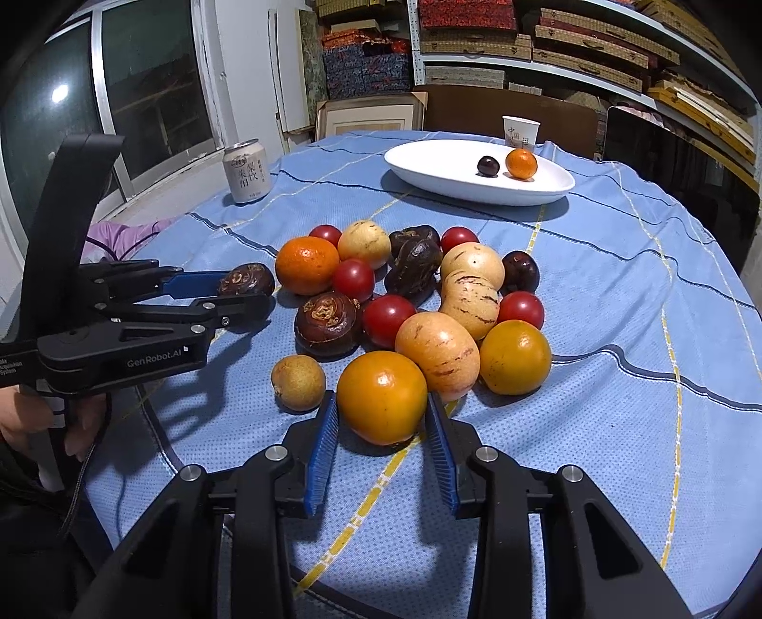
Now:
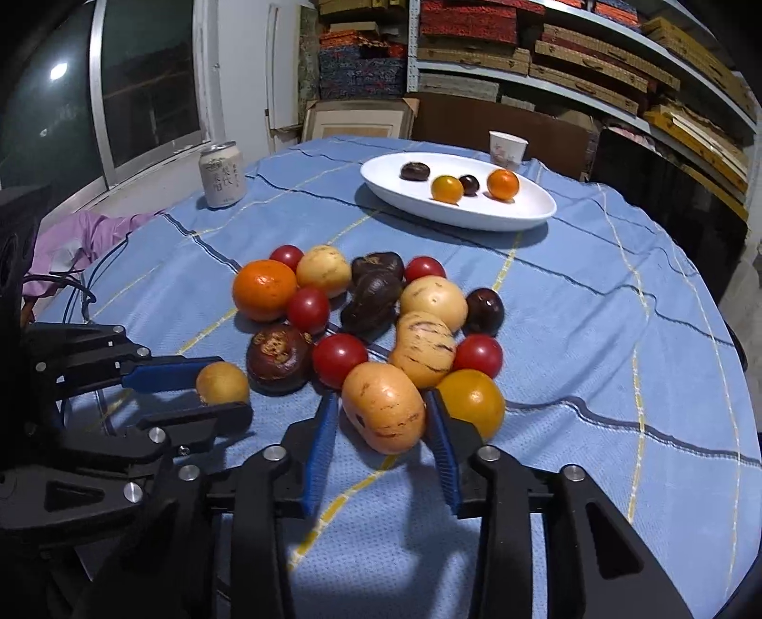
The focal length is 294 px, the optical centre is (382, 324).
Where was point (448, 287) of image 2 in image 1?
[486, 250]
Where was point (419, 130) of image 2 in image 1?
[431, 121]
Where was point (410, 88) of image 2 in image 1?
[417, 82]
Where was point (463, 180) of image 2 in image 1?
[483, 161]
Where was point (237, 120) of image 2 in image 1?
[249, 125]
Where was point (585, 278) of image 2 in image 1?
[609, 246]
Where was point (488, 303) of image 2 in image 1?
[524, 263]
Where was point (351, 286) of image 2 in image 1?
[390, 259]
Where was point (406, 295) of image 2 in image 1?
[447, 261]
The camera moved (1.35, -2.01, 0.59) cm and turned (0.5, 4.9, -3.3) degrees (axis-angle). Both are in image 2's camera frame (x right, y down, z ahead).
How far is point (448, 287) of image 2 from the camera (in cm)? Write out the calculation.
Match in image 1: (486, 250)
Lens distortion: too large to triangulate
Depth ≈ 17.7 cm
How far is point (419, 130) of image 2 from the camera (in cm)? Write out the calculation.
Match in image 1: (431, 121)
Lens distortion: too large to triangulate
Depth ≈ 119.2 cm
